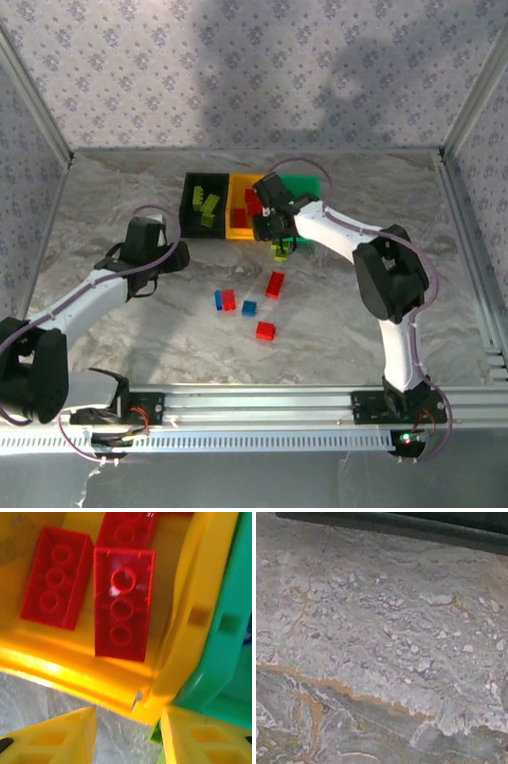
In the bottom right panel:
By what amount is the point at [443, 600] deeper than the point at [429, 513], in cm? around 3.6 centimeters
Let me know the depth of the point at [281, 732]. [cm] around 17.9 centimeters
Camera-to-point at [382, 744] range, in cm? around 19.3 centimeters
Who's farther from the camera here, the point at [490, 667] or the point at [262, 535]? the point at [490, 667]
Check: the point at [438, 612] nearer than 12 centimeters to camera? no
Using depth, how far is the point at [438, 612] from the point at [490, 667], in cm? around 3.2 centimeters
